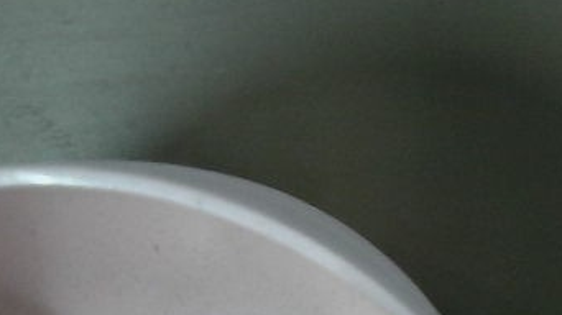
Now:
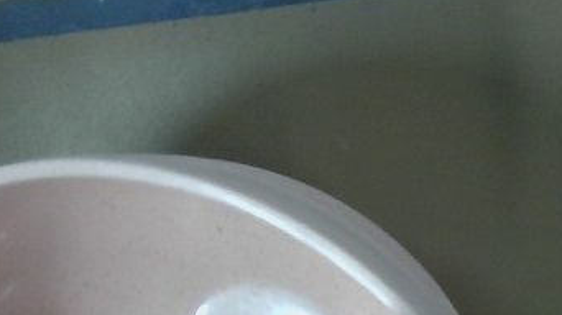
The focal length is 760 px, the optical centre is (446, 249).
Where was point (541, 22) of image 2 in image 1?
out of view
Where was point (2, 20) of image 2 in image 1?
out of view
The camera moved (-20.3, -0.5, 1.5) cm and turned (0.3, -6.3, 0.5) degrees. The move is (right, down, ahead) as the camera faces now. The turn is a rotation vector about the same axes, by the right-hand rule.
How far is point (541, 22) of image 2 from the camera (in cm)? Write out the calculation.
Same point in image 1: out of view, so can't triangulate
Depth: about 17.6 cm
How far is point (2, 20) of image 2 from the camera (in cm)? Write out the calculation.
Same point in image 1: out of view, so can't triangulate
Depth: about 19.4 cm
